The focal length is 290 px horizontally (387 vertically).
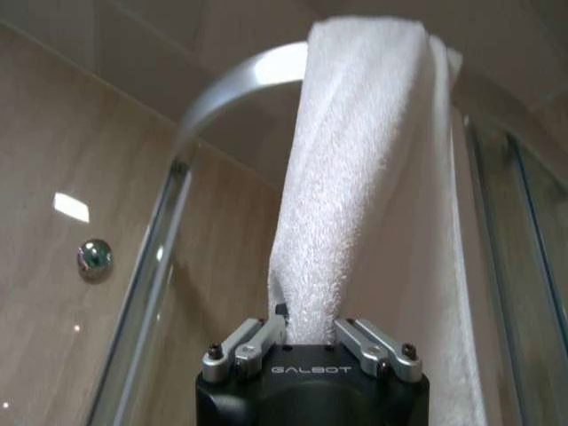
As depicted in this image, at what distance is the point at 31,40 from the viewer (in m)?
0.934

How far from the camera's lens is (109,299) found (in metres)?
0.816

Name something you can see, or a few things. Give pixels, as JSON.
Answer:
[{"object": "towel", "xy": [355, 177]}]

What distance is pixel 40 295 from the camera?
749 millimetres

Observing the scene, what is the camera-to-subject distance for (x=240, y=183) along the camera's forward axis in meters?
1.068

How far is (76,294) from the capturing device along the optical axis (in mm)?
787
